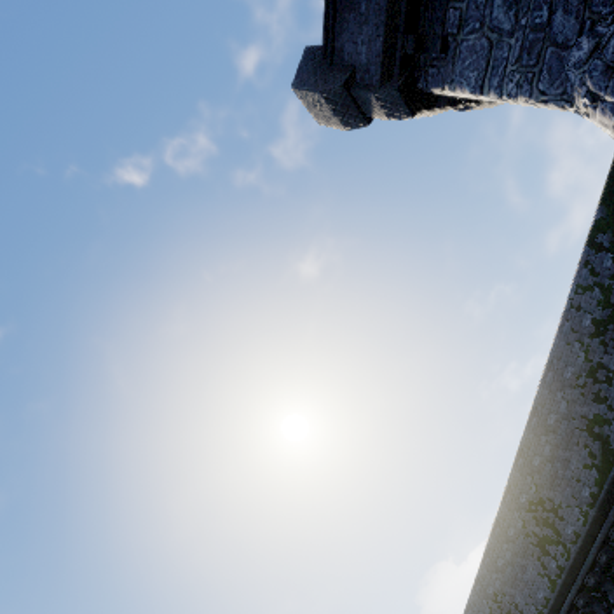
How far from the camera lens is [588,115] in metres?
10.8

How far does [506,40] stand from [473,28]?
805 millimetres

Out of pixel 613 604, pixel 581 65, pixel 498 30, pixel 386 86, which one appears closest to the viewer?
pixel 581 65

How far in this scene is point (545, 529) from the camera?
1628 centimetres

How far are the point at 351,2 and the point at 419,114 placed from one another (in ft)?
11.2

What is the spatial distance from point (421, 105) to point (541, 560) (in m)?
13.4

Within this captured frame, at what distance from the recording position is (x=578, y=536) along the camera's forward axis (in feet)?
50.7

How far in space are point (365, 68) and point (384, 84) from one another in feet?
2.24

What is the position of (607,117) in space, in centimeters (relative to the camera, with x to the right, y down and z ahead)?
(474, -286, 1003)

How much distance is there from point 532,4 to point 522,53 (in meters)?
0.72

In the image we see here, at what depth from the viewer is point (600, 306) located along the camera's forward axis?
13777mm

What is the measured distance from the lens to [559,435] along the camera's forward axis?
15.3 metres

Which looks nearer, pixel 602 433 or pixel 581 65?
pixel 581 65

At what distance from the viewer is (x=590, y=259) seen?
45.2 feet

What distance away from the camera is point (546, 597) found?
1675 cm

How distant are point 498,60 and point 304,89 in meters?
4.78

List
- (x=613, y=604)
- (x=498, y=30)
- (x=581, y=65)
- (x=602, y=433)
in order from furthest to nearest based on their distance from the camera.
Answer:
(x=613, y=604) > (x=602, y=433) > (x=498, y=30) > (x=581, y=65)

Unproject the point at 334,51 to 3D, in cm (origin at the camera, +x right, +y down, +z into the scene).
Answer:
(50, -576, 1439)

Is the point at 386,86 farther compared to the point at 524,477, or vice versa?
the point at 524,477

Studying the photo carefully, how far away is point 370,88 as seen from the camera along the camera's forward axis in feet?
44.8

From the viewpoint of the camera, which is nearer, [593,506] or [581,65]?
[581,65]

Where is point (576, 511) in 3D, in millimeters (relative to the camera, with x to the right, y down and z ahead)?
(7359, 5820, 15337)

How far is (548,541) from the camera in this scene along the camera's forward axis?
16.3 meters
